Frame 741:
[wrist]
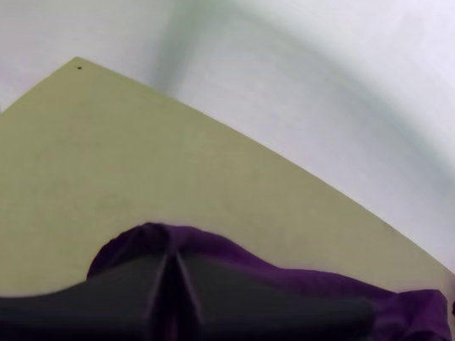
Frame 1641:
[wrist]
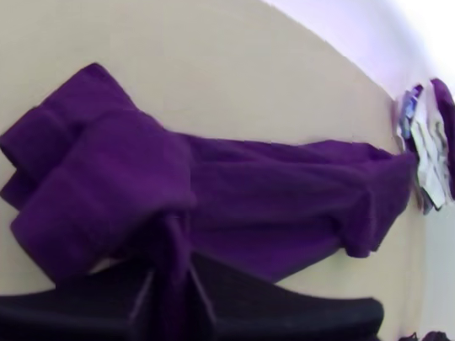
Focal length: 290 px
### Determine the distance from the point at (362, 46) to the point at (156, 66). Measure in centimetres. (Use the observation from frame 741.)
34.2 centimeters

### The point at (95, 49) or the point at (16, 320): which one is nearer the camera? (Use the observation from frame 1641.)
The point at (16, 320)

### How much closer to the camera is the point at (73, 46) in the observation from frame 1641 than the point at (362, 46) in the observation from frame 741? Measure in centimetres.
18.3 centimeters

